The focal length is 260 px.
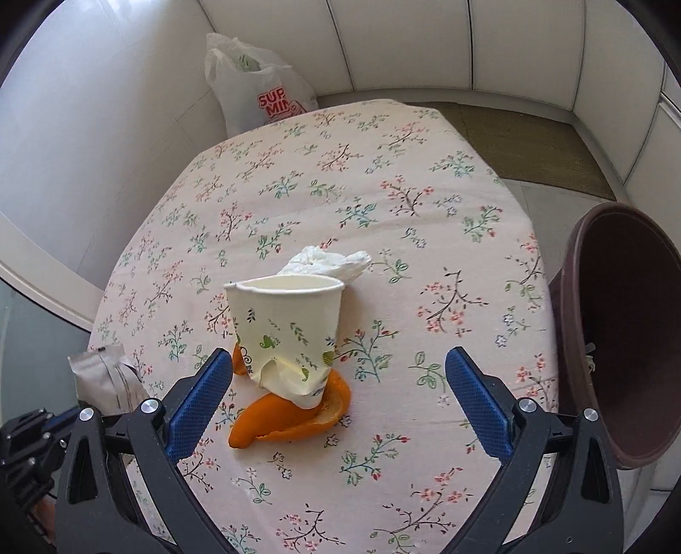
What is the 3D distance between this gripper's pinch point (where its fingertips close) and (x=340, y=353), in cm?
6.7

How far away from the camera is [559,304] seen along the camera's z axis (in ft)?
0.503

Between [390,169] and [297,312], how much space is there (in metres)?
0.210

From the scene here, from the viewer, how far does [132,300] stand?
0.952 ft

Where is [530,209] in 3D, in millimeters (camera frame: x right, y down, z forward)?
(442, -162, 482)

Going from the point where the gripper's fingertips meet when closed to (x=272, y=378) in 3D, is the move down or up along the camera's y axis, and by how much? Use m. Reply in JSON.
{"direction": "down", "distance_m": 0.031}

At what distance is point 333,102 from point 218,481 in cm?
103.4

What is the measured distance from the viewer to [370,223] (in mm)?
236

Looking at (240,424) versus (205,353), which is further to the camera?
(205,353)

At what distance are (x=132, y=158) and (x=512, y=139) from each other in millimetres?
1045

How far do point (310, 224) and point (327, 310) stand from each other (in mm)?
149

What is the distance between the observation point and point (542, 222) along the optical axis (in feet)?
1.505

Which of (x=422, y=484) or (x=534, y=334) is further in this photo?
(x=534, y=334)

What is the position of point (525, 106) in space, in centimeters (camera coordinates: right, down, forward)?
(64.2, -60.0, 59.4)

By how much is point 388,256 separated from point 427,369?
98 millimetres

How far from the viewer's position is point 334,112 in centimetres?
35.6

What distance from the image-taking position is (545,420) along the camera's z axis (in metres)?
0.052

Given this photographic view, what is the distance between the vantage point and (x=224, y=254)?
0.892 feet

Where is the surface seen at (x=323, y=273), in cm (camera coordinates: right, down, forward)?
(-1.2, -0.3, 17.5)

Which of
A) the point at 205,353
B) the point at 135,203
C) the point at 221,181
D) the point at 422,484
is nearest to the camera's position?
the point at 422,484

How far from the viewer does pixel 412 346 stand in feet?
0.598

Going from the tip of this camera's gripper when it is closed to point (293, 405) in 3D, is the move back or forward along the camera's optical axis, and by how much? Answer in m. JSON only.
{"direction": "forward", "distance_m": 0.029}

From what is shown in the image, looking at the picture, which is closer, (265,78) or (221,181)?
(221,181)

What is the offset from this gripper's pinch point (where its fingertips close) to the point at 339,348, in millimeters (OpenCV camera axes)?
(-2, 17, 66)

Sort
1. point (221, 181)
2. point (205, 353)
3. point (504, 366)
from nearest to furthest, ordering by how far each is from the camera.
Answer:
1. point (504, 366)
2. point (205, 353)
3. point (221, 181)

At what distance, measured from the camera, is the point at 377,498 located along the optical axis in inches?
5.34

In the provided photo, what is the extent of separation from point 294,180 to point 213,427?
27.7 cm
